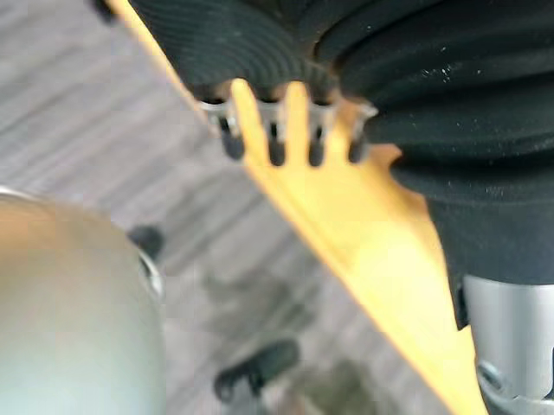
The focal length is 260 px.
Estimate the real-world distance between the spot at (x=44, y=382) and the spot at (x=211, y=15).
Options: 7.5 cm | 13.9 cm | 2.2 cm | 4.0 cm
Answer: 13.9 cm
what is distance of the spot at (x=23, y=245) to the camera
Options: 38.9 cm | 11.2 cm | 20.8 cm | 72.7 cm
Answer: 11.2 cm
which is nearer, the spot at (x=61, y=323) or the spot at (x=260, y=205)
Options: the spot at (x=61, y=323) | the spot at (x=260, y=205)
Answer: the spot at (x=61, y=323)
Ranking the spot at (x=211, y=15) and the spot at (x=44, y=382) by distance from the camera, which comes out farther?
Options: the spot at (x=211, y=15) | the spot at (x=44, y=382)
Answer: the spot at (x=44, y=382)
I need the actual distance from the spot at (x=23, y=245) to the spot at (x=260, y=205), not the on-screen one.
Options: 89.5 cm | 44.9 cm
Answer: 44.9 cm
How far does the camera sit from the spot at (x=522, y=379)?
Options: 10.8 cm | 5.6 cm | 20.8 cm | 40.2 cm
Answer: 10.8 cm
